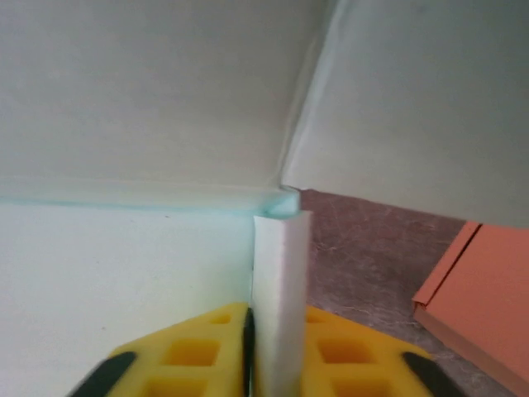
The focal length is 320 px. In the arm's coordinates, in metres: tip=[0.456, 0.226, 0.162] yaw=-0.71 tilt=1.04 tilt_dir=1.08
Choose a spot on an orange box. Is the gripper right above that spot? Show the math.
Orange box: pixel (473, 299)
Going straight down, the gripper lands at: (346, 358)
Offset right in the image ~ 0.073 m
Offset up in the image ~ 0.021 m
Image right, in the arm's axes = (cos(yaw), sin(yaw)) = (cos(-0.71), sin(-0.71)) = (0.758, -0.652)
Image up, in the arm's axes = (-sin(yaw), cos(yaw)) = (0.652, 0.758)
Move = offset right * image right + offset up * image up = 0.073 * (0.758, -0.652) + 0.021 * (0.652, 0.758) = (0.069, -0.032) m
Target = tip + move = (0.456, 0.226) + (0.069, -0.032) = (0.525, 0.194) m
Distance to move = sqrt(0.069**2 + (-0.032)**2) = 0.076 m
Lined up (within 0.02 m)? 0.076 >= 0.02, so no
